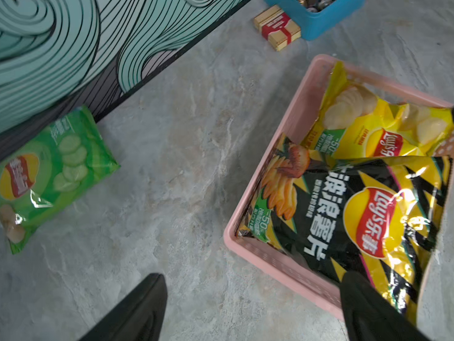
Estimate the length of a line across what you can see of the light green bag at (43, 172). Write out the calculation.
Real size ≈ 12.9 cm
Edge pixels: (23, 146), (68, 204)
Size in pixels = √((68 - 23)² + (204 - 146)²) = 73 px
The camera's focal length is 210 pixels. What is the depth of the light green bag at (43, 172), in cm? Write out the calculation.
Distance = focal length · real size / size in pixels = 210 · 12.9 / 73 = 37.1 cm
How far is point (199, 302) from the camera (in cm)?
34.4
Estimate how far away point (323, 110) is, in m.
0.363
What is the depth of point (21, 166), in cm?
35.6
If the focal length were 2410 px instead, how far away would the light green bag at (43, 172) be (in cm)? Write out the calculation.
Distance = focal length · real size / size in pixels = 2410 · 12.9 / 73 = 425.9 cm
